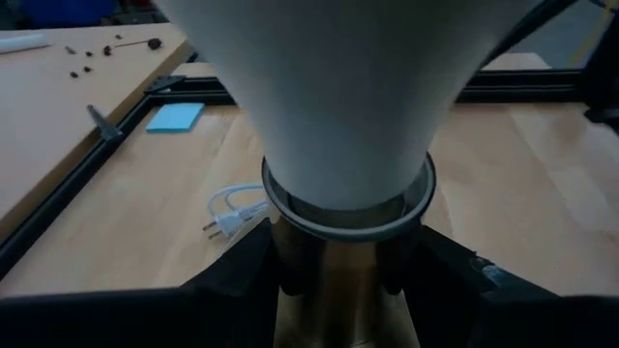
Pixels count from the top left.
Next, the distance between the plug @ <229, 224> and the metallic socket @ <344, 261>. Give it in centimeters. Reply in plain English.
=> About 30.8 cm.
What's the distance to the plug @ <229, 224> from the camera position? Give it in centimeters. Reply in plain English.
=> It's about 35.8 cm away.
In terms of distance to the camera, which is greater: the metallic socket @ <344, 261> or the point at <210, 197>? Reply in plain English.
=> The point at <210, 197>, I'd say.
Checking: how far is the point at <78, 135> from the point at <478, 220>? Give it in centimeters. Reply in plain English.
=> The distance is about 60.4 cm.
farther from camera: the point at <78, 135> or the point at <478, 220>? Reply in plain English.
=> The point at <78, 135>, it's more distant.
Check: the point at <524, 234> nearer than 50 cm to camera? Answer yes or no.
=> yes
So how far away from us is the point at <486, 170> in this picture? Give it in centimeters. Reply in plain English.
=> The depth is 38.6 cm.
